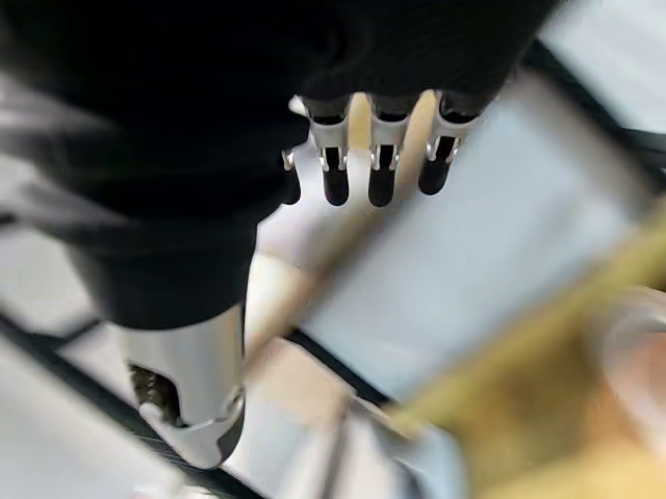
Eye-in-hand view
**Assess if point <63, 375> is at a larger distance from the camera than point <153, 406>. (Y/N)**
Y

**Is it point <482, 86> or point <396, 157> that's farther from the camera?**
point <396, 157>

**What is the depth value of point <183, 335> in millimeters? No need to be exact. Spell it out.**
sixty millimetres

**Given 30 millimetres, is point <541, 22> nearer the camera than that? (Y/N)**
N

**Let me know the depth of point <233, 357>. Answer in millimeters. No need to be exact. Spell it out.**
seventy-one millimetres

